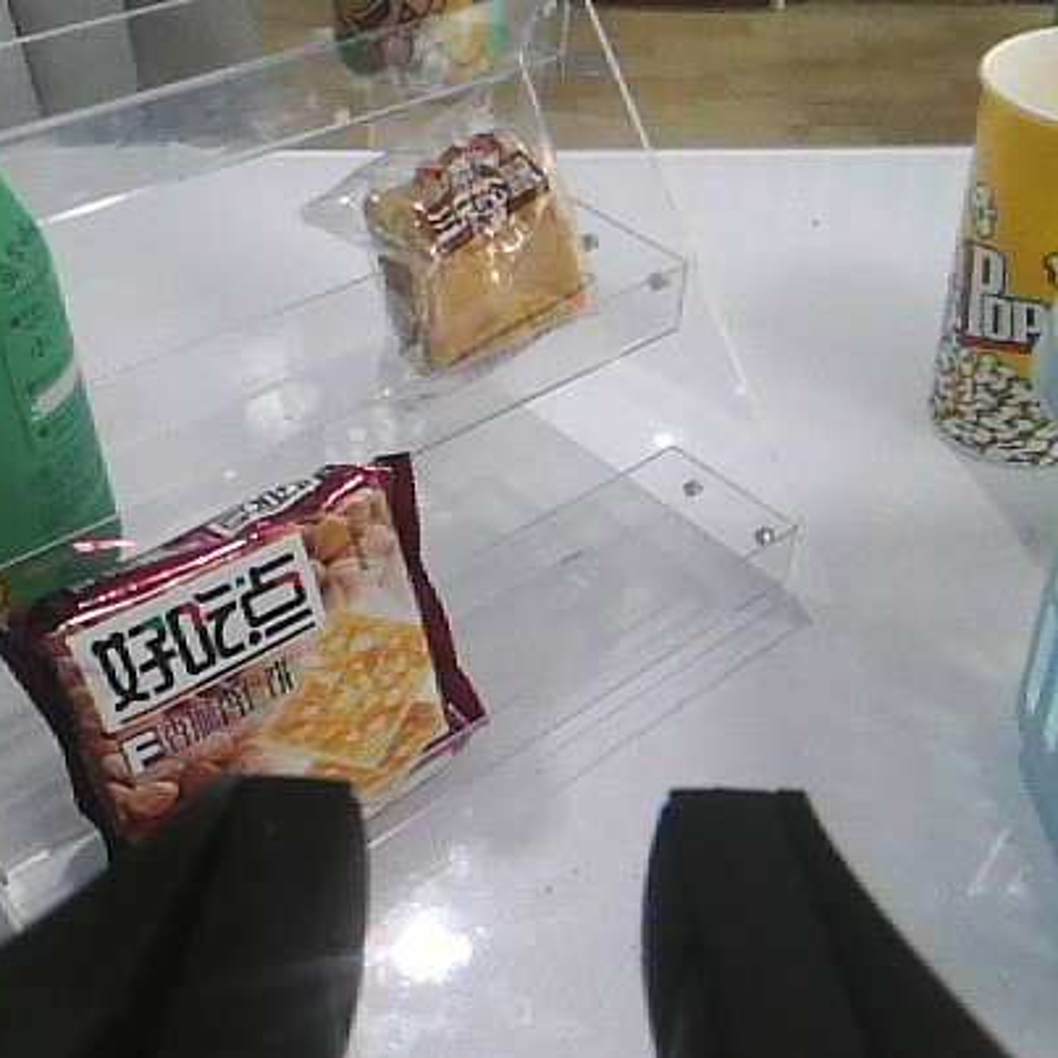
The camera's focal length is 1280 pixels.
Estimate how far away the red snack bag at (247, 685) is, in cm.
43.0
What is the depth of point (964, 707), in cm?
52.4
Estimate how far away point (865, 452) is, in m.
0.649
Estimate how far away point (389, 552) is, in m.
0.440
